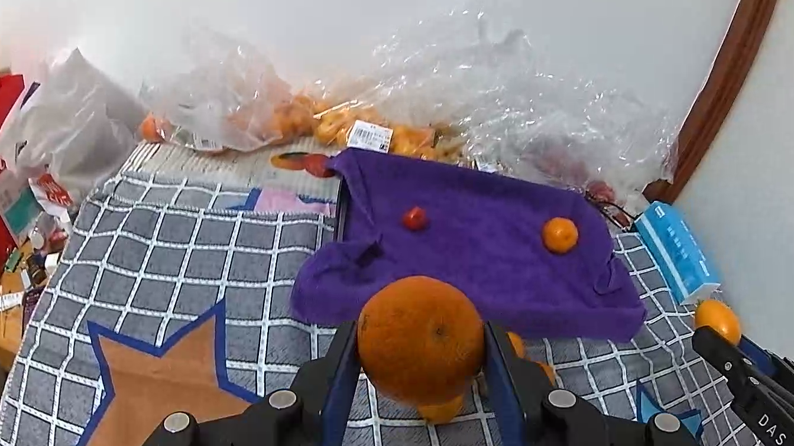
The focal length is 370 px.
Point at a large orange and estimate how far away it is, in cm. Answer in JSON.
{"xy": [418, 329], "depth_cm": 10.1}
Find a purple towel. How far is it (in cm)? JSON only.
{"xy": [480, 244], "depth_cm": 39.2}
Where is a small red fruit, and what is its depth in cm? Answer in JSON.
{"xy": [415, 220], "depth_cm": 36.6}
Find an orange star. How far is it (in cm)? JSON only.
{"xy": [182, 375], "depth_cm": 20.3}
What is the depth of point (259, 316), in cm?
25.9
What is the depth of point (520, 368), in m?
0.09
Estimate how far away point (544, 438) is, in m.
0.07
